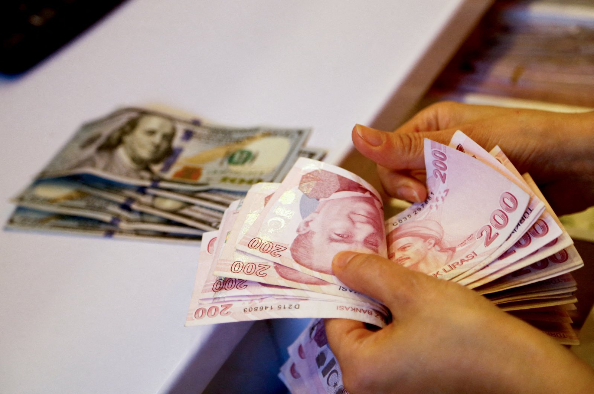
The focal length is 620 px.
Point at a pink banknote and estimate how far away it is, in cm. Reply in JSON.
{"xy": [263, 269], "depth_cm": 33.1}
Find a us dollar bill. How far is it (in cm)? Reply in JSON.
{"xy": [176, 153], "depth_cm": 45.5}
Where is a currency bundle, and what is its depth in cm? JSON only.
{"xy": [420, 238], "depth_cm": 36.1}
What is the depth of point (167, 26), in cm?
60.0
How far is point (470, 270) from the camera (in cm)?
33.6
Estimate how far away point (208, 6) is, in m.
0.614
